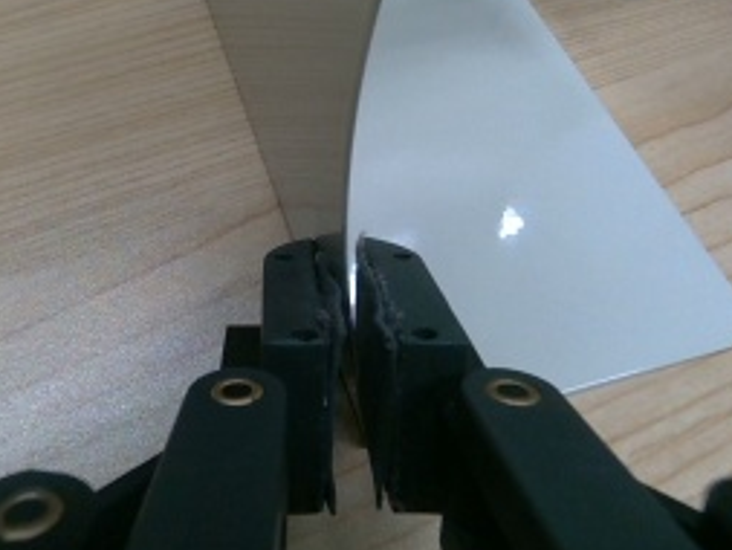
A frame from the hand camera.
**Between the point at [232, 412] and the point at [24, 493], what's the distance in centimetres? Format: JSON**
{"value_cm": 2.1}

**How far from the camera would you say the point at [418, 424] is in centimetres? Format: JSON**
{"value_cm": 7.8}

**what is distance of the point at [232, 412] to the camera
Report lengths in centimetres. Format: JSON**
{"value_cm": 6.6}

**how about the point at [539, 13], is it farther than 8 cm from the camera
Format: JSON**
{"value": true}

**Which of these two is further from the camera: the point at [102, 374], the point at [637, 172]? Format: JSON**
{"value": "point at [637, 172]"}

